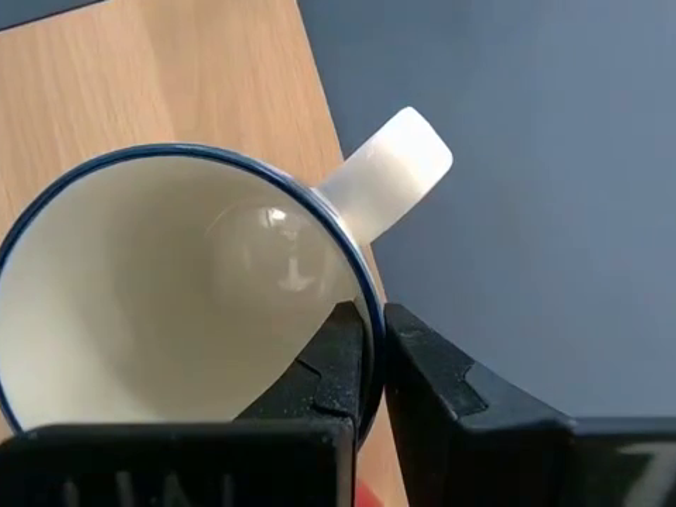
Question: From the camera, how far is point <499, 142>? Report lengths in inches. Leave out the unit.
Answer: 9.8

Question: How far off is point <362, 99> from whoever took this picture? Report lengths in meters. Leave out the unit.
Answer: 0.251

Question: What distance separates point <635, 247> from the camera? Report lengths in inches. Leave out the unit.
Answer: 9.7

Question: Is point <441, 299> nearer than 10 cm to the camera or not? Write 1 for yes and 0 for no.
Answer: 0

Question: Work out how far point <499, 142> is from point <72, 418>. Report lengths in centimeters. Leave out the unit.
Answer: 23.0

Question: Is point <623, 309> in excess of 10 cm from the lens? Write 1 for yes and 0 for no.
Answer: 1

